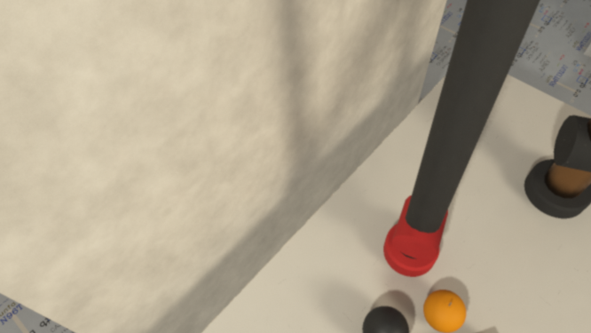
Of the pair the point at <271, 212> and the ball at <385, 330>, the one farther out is the point at <271, 212>.
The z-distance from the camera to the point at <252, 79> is 55.8cm.
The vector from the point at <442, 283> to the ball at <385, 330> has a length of 15.3cm.
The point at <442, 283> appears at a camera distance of 69.5cm.
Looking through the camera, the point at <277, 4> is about 51.4cm away.
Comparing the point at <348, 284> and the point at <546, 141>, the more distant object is the point at <546, 141>.
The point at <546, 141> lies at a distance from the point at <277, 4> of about 62.1cm.
